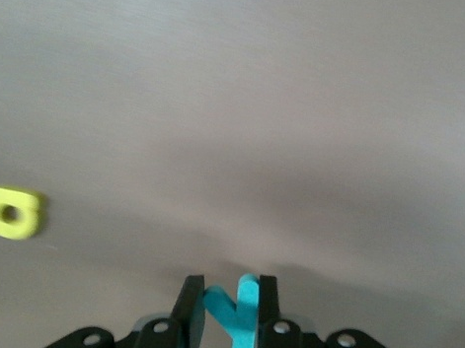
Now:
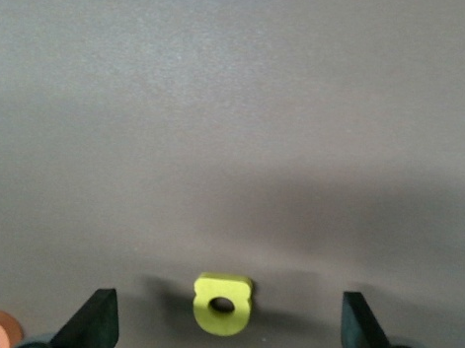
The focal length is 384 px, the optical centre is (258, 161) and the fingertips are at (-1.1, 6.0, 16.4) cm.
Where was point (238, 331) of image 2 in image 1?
[24, 237]
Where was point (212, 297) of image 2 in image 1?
out of view
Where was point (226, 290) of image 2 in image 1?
[14, 199]
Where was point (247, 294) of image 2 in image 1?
[35, 206]
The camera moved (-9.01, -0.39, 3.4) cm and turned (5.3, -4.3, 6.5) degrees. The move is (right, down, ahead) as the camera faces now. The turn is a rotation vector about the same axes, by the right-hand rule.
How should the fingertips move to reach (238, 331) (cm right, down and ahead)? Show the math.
Match in image 1: (24, 237)
Lens distortion: small
With the camera's turn undone = (24, 237) rotated by (-5.3, 4.3, -6.5) degrees = (68, 295)
Parallax in x = 68 - 238 = -170 px
Pixels from centre = 68 - 258 = -190 px
Depth = (focal length * move right - pixels from centre * move ahead) / parallax = (384 * (-9.01) - (-190) * 3.4) / (-170) = (-3459.84 - (-646)) / (-170) = -2813.84 / (-170) = 16.6 cm
Right of the camera = (x - centre x) * depth / focal length = (238 - 258) * 16.6 / 384 = -0.9 cm
Down from the camera = (y - centre y) * depth / focal length = (331 - 161) * 16.6 / 384 = 7.3 cm
Offset = (right, down, depth) - fingertips = (-0.9, 7.3, 16.6) - (-1.1, 6.0, 16.4) = (0.2, 1.3, 0.2) cm
If I closed now, would that point be between the fingertips? maybe
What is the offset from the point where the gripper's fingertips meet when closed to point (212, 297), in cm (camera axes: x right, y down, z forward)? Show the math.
Match in image 1: out of view, so can't triangulate
Depth by eye ≈ 16.2 cm
Right of the camera = (x - centre x) * depth / focal length = (212 - 258) * 16.2 / 384 = -1.9 cm
Down from the camera = (y - centre y) * depth / focal length = (297 - 161) * 16.2 / 384 = 5.7 cm
Offset = (right, down, depth) - fingertips = (-1.9, 5.7, 16.2) - (-1.1, 6.0, 16.4) = (-0.8, -0.3, -0.2) cm
If I closed now, would that point be between the fingertips? yes
